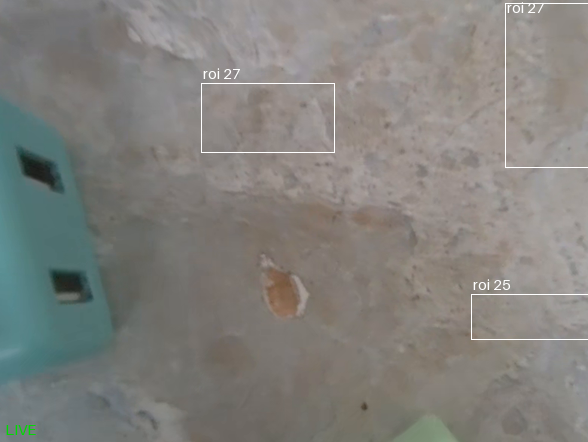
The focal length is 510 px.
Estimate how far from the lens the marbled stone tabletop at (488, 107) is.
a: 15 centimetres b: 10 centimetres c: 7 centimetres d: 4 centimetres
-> b
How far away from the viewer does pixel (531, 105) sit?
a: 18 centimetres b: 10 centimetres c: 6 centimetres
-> b
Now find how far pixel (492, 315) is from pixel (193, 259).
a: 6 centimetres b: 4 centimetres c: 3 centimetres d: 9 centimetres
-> a
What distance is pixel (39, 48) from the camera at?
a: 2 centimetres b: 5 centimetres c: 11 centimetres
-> c
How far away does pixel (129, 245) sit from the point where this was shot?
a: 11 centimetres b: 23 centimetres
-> a
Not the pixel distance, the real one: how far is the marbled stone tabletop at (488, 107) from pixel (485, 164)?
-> 1 centimetre
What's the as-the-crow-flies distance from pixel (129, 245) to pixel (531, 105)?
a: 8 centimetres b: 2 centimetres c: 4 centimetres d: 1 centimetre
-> a
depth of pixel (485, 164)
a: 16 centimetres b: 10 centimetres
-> b
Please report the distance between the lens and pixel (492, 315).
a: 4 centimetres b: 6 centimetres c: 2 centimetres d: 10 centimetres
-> d
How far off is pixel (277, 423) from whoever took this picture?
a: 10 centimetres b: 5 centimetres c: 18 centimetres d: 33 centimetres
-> a
